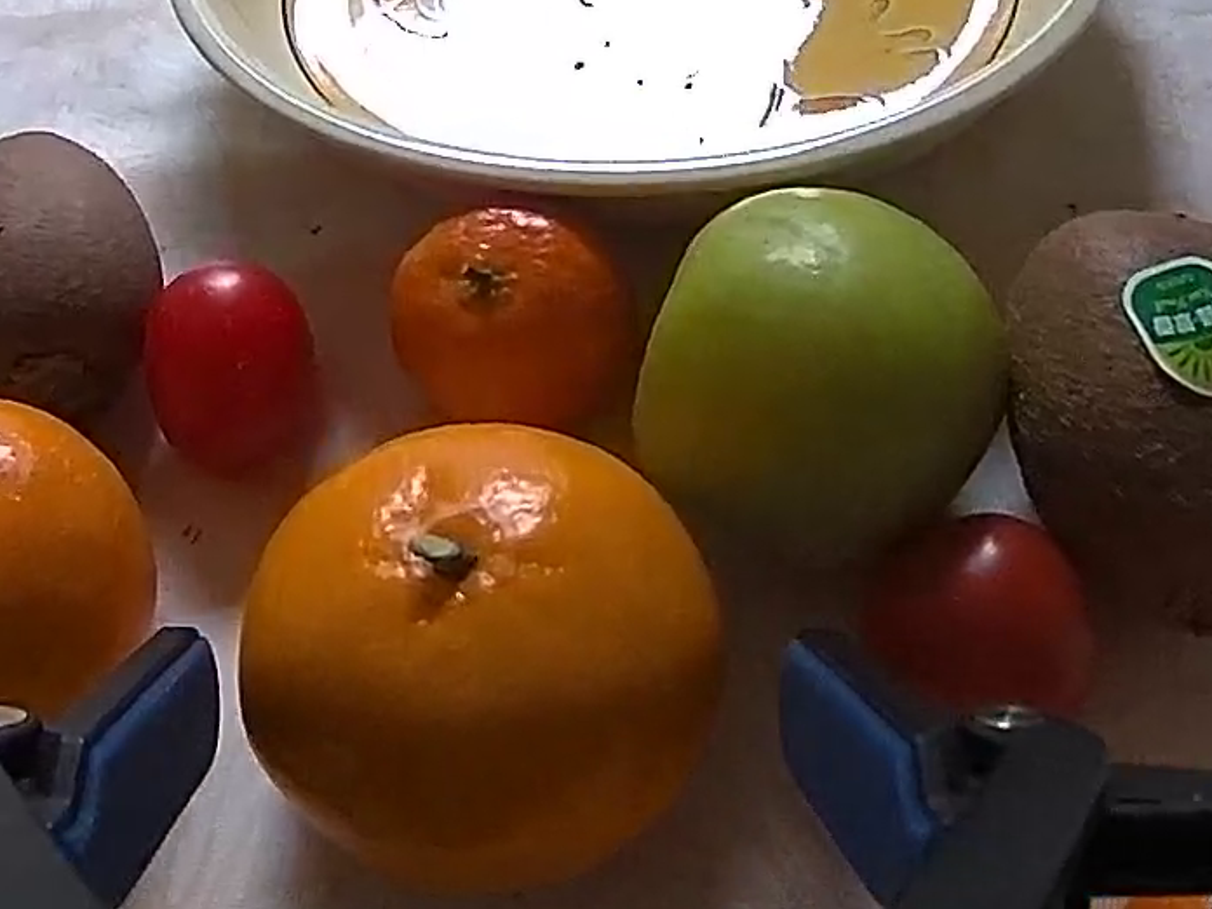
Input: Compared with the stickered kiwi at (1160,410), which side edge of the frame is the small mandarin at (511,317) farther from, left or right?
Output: right
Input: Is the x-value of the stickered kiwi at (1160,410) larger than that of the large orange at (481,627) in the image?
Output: yes
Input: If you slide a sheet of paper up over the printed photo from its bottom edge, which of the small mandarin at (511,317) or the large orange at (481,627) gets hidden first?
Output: the large orange
